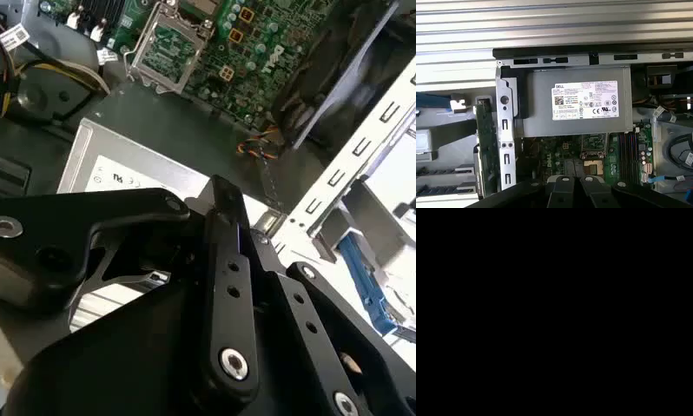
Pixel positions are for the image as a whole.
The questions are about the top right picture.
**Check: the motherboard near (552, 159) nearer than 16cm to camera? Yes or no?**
no

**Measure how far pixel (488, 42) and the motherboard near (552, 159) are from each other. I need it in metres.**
~0.261m

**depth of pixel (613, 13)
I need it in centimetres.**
~37.1cm

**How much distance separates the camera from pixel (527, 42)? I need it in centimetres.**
~37.8cm

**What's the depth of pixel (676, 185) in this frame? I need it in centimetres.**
~37.2cm

